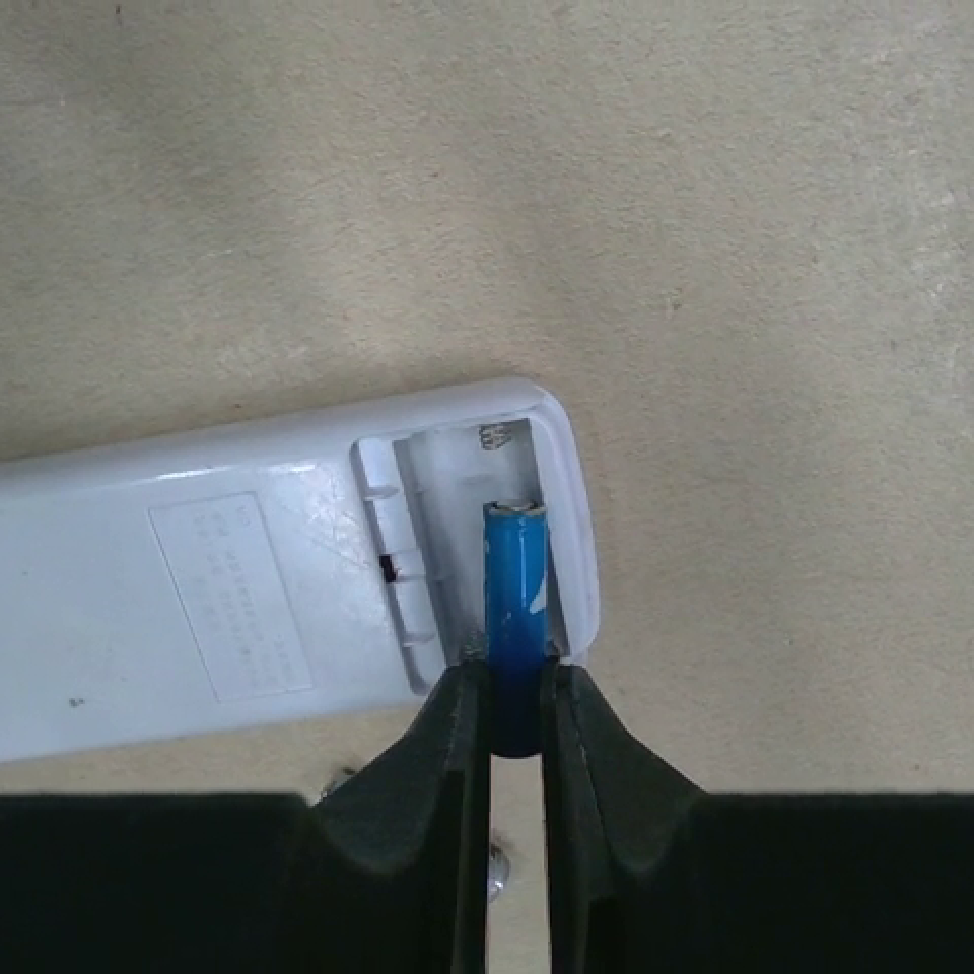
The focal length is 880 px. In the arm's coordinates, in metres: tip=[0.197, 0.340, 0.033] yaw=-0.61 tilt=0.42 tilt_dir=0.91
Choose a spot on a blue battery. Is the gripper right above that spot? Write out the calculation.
Blue battery: at (518, 638)
Spot straight below the gripper: (519, 595)
Gap right in the image ≈ 0.000 m
Gap up in the image ≈ 0.006 m (measured in the arm's xy plane; from this camera angle, the point appears below the landing spot)
Image right, in the arm's axes = (cos(yaw), sin(yaw)) = (cos(-0.61), sin(-0.61)) = (0.820, -0.573)
Image up, in the arm's axes = (-sin(yaw), cos(yaw)) = (0.573, 0.820)
Move = gap right × image right + gap up × image up = 0.000 × (0.820, -0.573) + 0.006 × (0.573, 0.820) = (0.003, 0.005) m
Goal = tip + move = (0.197, 0.340) + (0.003, 0.005) = (0.200, 0.345) m
Distance to move = √(0.003² + 0.005²) = 0.006 m
Lined up (within 0.02 m)? 0.006 < 0.02, so yes
